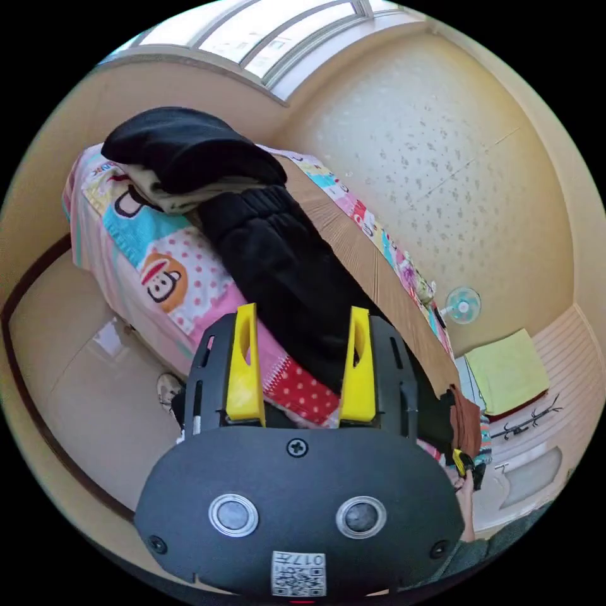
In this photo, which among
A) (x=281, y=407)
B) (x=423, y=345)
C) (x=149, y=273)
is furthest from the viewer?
(x=423, y=345)

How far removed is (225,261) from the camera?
202 mm

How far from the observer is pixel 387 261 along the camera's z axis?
2.901 feet

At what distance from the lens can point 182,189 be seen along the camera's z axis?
0.17 meters

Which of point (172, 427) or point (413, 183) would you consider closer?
point (172, 427)

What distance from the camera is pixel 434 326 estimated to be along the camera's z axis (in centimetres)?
108.9

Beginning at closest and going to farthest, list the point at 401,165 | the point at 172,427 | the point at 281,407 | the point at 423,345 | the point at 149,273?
1. the point at 149,273
2. the point at 281,407
3. the point at 172,427
4. the point at 423,345
5. the point at 401,165

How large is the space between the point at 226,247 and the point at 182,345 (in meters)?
0.13

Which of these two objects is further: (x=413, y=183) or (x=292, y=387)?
(x=413, y=183)

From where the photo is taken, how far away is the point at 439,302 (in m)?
1.54

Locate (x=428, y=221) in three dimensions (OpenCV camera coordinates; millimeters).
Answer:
(1022, -736, 1177)

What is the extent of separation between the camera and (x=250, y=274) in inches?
7.82

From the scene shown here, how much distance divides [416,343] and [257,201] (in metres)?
0.73

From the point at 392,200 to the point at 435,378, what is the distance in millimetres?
1327

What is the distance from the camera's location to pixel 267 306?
0.674 feet

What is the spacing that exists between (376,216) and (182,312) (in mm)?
1583

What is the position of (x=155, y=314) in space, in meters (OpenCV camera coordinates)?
(-0.159, 0.005, 0.148)

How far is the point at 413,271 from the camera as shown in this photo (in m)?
1.11

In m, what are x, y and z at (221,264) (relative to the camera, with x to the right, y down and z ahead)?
(-0.107, -0.057, 0.206)

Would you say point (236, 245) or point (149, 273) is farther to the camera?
point (236, 245)

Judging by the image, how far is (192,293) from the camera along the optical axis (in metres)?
0.17

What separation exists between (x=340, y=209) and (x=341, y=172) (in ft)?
2.53

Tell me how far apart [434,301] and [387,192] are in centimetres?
113.6
